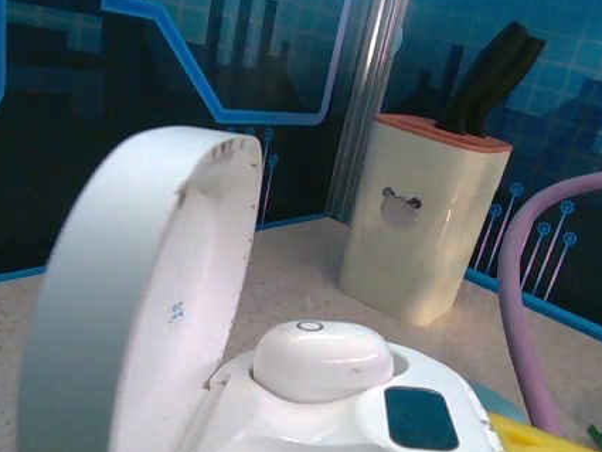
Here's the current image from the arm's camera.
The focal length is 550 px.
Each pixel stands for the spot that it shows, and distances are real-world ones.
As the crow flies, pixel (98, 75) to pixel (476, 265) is 575 millimetres.
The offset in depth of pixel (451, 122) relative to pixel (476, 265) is -237 millimetres.
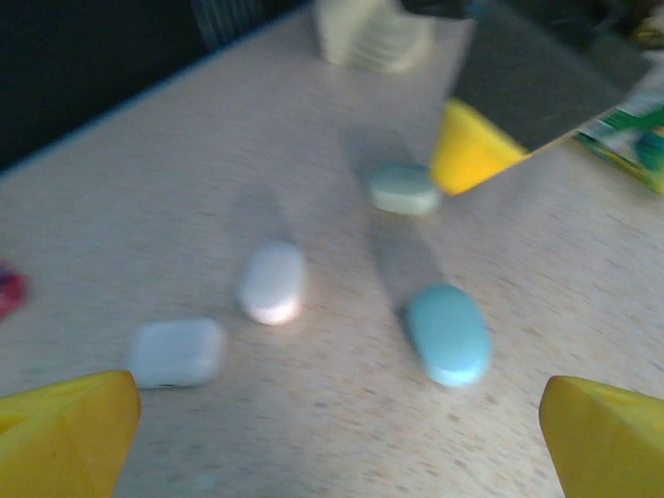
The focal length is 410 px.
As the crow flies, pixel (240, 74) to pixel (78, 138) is 220 millimetres.
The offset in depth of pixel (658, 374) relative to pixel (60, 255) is -122 millimetres.
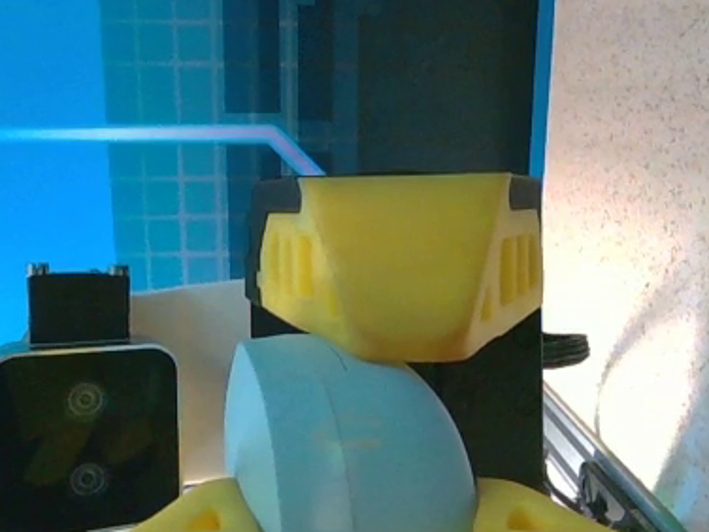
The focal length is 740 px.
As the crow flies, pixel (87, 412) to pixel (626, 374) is 448 millimetres.
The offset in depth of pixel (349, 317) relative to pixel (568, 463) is -529 millimetres.
